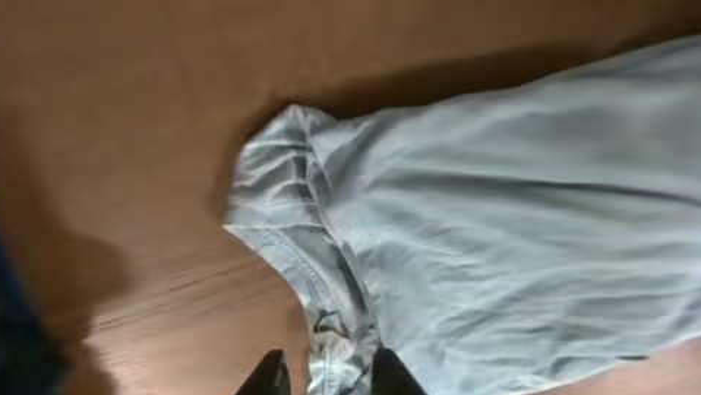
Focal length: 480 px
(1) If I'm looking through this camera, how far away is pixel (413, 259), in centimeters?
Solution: Depth: 29.5 centimeters.
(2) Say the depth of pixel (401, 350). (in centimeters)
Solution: Pixel (401, 350) sits about 32.0 centimeters away.
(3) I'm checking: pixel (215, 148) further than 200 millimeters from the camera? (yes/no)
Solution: yes
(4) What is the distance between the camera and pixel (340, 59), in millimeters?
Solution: 253 millimeters from the camera.
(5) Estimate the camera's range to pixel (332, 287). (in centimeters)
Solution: Close to 29.8 centimeters.
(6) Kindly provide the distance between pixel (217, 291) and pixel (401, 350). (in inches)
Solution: Roughly 5.1 inches in a straight line.
